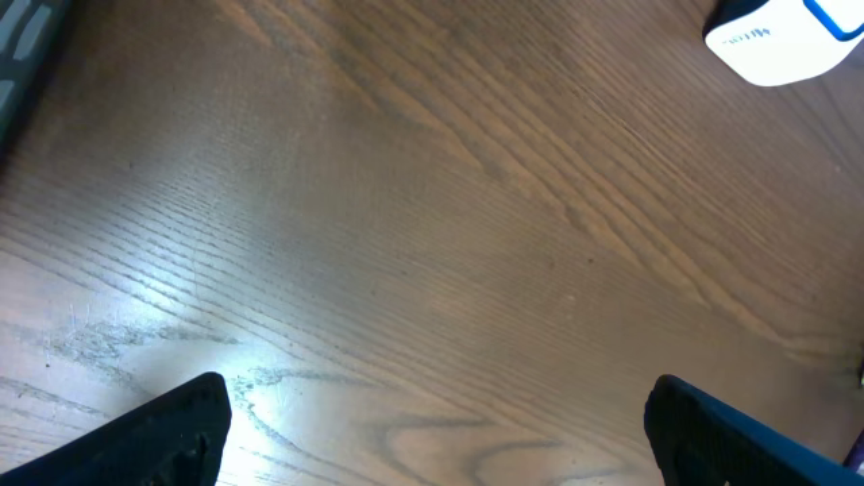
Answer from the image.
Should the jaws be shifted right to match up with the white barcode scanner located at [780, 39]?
yep
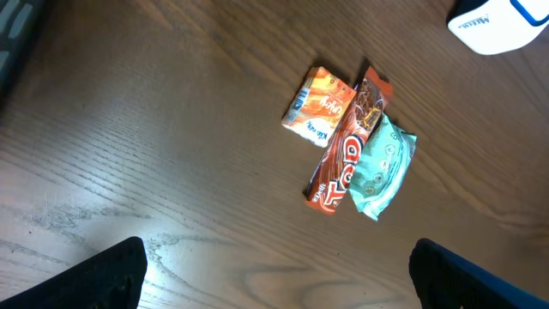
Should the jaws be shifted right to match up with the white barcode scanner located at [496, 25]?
yep
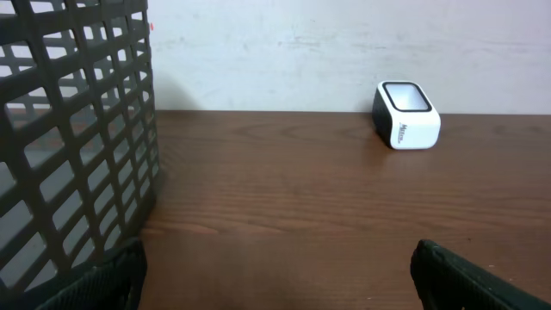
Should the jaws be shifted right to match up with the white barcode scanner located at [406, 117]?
yep
